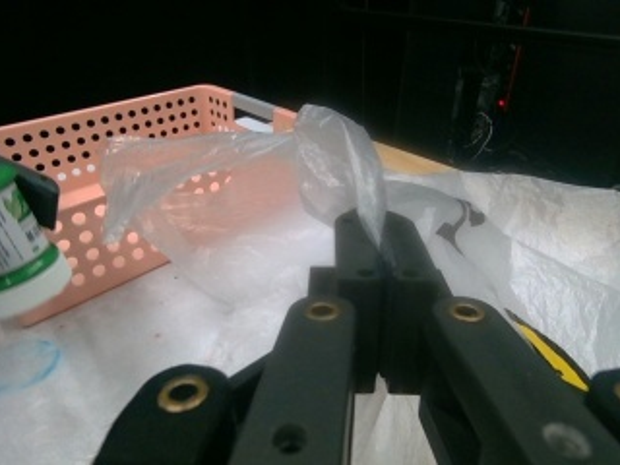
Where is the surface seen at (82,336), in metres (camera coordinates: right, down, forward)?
(-0.156, 0.072, 0.300)

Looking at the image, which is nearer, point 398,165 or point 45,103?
point 398,165

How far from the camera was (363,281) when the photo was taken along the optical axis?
0.081m

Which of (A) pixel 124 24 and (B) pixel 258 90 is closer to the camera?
(A) pixel 124 24

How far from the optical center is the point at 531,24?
168.0 cm

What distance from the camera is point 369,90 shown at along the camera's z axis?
1536mm

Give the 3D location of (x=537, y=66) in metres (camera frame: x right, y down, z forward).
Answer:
(0.897, -0.653, 1.596)

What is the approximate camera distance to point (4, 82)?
0.996 metres

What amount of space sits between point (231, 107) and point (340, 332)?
0.468 metres

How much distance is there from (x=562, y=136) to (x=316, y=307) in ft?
6.014

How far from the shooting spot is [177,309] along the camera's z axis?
1.037 ft

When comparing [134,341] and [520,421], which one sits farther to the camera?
[134,341]

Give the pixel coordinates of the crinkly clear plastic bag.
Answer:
(334,161)

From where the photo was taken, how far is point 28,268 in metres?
0.181

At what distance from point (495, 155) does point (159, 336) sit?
1.845 metres

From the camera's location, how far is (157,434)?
5.2cm

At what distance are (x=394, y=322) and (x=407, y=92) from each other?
5.410 ft

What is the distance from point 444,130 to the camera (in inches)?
67.74
